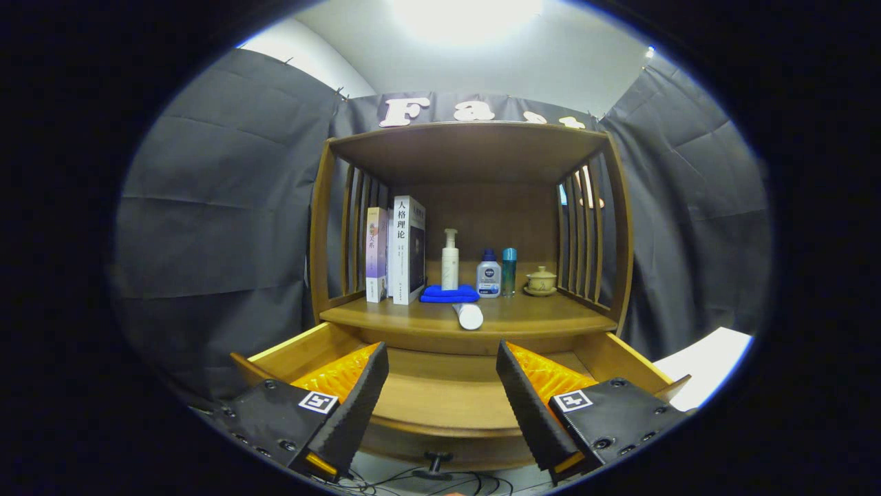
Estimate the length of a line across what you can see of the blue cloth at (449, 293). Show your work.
Physical size ~ 12.4 cm
Endpoints: (422, 294), (477, 293)
Size in the image = sqrt((477 - 422)**2 + (294 - 293)**2) = 55 px
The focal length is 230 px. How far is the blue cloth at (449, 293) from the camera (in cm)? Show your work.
Depth = focal length * physical size / size in the image = 230 * 12.4 / 55 = 51.9 cm
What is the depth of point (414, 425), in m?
0.212
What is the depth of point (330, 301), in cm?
39.8
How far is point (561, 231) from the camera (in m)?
0.592
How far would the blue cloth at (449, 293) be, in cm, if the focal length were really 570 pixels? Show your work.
Depth = focal length * physical size / size in the image = 570 * 12.4 / 55 = 128.5 cm
